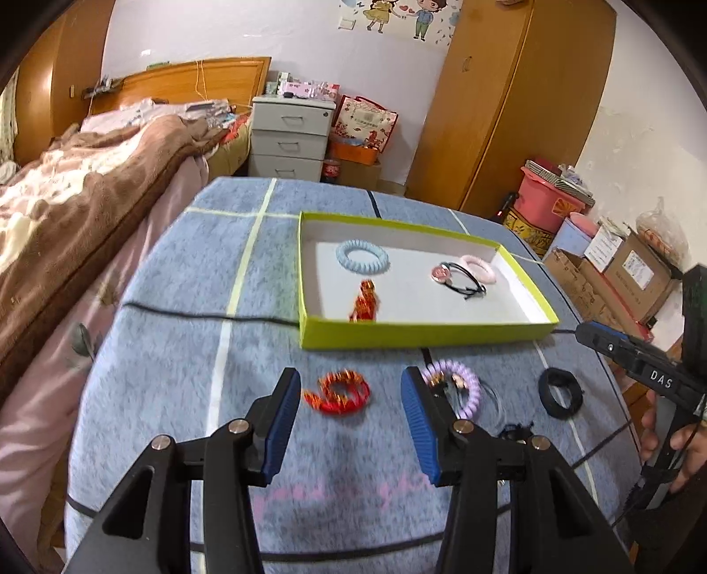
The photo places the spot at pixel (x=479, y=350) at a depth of 227 millimeters.
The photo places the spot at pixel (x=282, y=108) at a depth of 990 millimeters.
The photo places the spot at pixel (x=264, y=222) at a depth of 296 millimeters.
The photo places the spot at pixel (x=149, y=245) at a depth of 438 millimeters.
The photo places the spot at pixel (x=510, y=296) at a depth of 305 millimeters.
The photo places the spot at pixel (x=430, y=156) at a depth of 1365 millimeters.
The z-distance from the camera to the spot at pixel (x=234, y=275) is 225 millimeters.
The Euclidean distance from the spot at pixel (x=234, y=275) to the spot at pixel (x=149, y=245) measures 387 millimeters.
